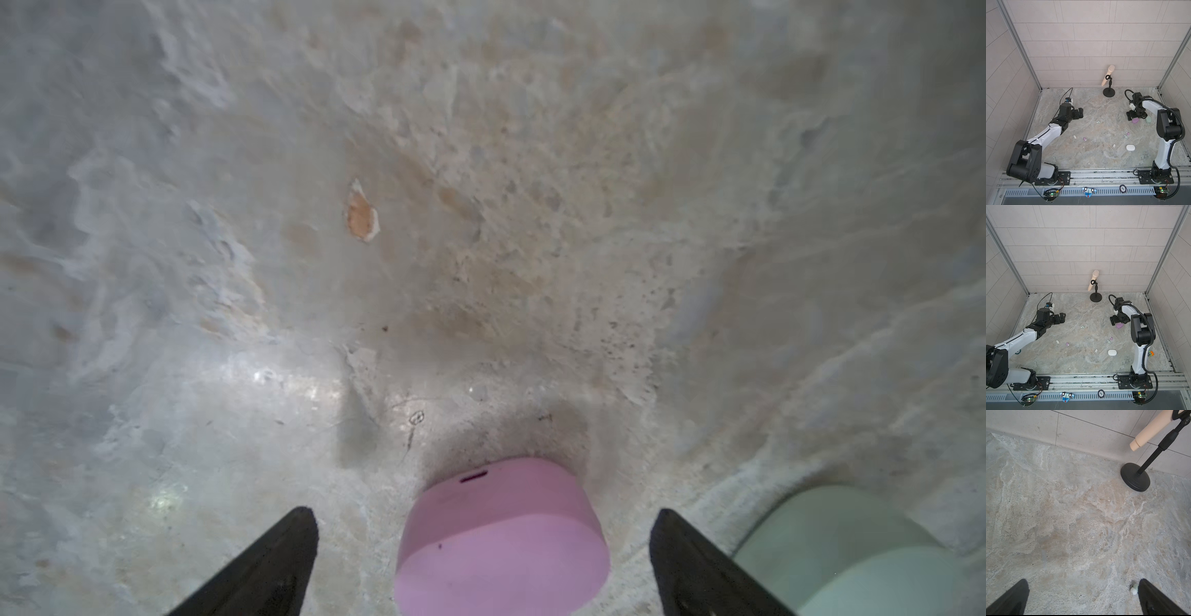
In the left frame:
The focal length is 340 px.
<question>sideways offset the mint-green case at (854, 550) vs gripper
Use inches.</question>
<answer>right: 4.2 in</answer>
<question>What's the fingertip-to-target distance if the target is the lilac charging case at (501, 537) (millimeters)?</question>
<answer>approximately 10 mm</answer>
